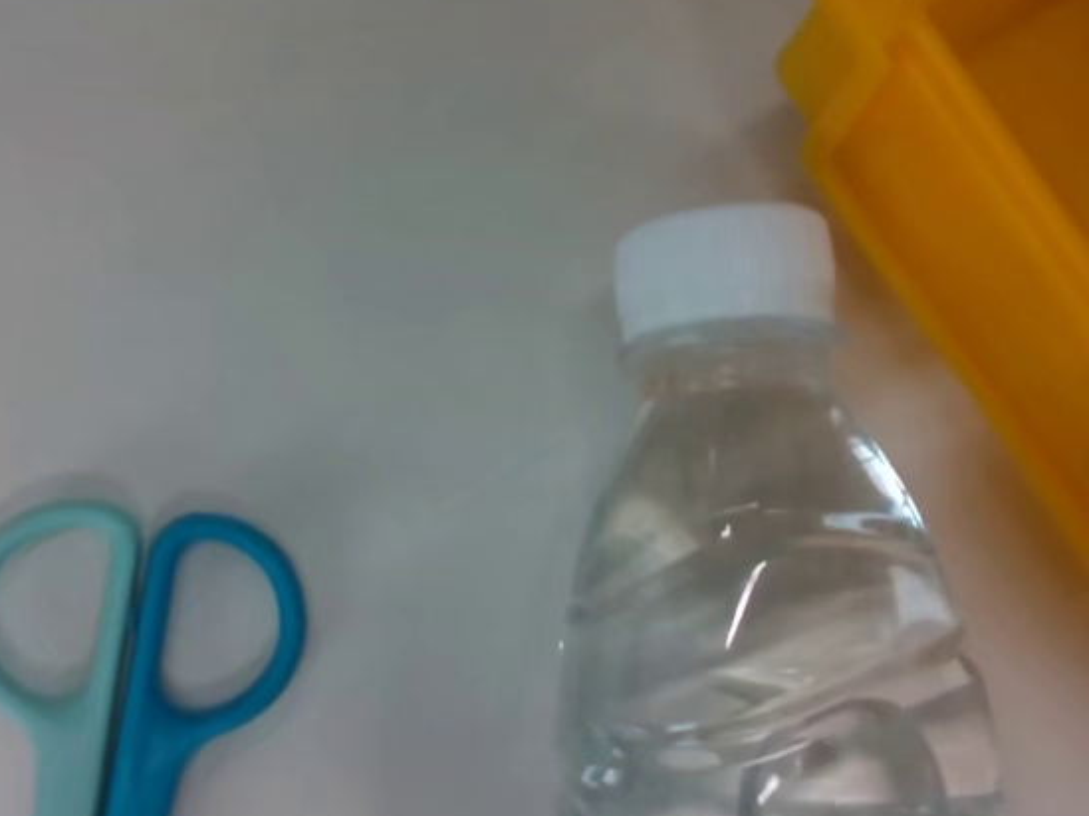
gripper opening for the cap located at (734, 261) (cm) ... 1.7
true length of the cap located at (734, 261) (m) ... 0.033
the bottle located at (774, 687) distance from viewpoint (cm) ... 17.5
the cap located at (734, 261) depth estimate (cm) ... 17.9
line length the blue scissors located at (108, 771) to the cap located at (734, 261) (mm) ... 124
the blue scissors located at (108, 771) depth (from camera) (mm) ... 188
